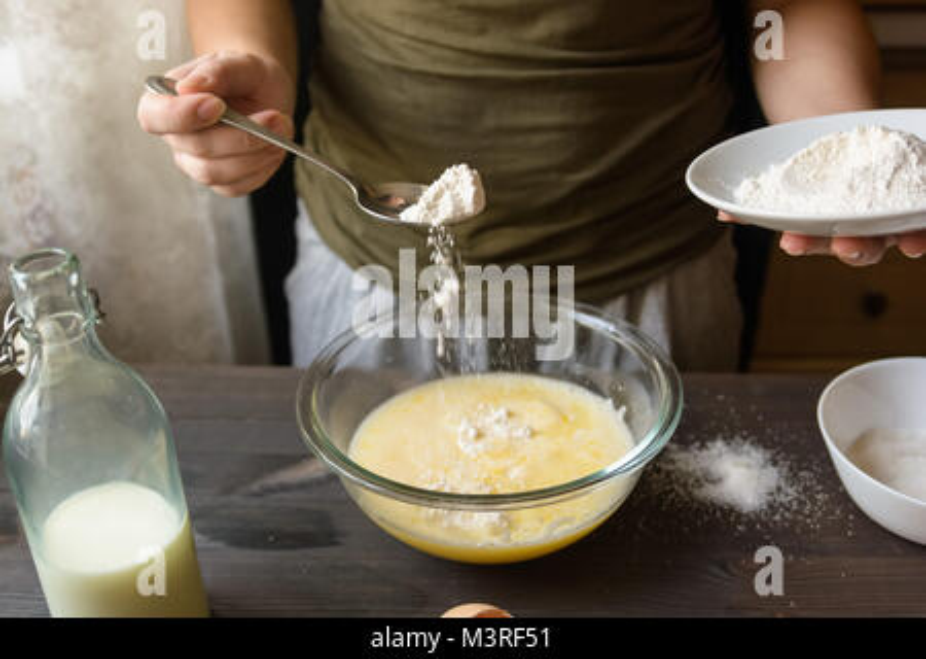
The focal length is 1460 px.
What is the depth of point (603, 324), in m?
0.889
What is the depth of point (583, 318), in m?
0.897
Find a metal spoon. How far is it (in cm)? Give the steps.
Location: (363, 192)
Endpoints: (147, 79), (408, 206)
Size in pixels = √((408 - 147)² + (206 - 79)²) = 290 px
Actual size ≈ 17.4 cm
Distance = focal length × actual size / size in pixels = 1460 × 17.4 / 290 = 87.6 cm
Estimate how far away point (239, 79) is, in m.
0.901
